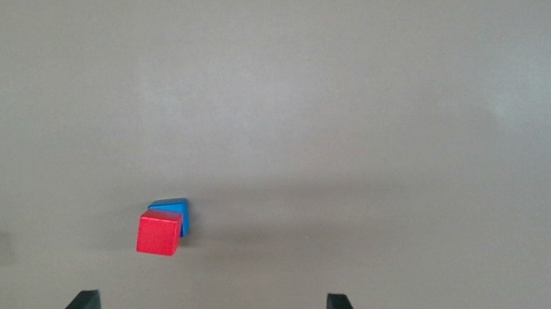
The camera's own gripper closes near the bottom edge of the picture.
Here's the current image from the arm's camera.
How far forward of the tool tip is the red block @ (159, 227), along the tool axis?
32.5 cm
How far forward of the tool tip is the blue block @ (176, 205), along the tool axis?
38.1 cm
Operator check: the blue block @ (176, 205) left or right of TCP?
left
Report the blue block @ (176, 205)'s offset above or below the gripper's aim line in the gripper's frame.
4.7 cm down
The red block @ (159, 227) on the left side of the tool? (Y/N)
Y
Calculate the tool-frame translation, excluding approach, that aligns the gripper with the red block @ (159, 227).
9.3 cm left, 6.2 cm down
